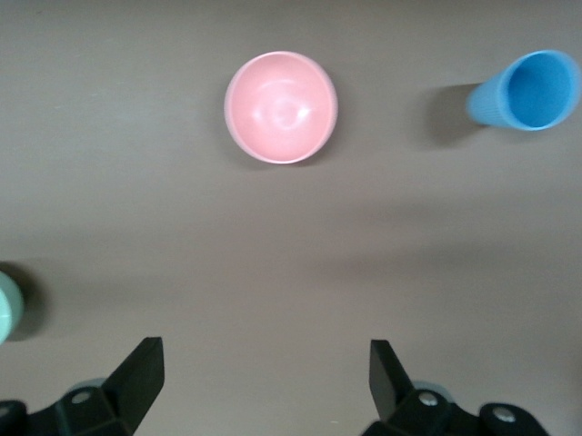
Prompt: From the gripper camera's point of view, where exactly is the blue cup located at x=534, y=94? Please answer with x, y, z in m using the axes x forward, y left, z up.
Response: (0.435, -0.301, 0.156)

